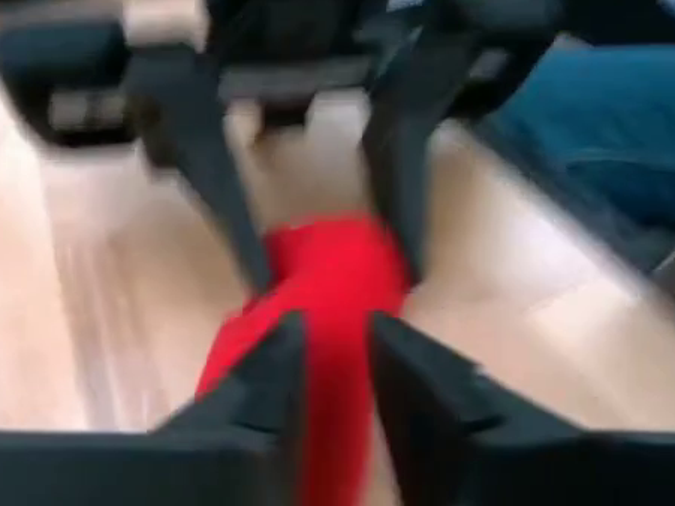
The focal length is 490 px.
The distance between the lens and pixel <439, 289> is 18.5 centimeters.
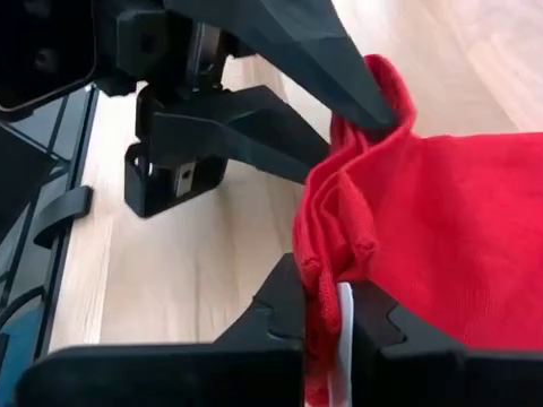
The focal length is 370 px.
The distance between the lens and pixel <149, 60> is 14.1 centimeters.
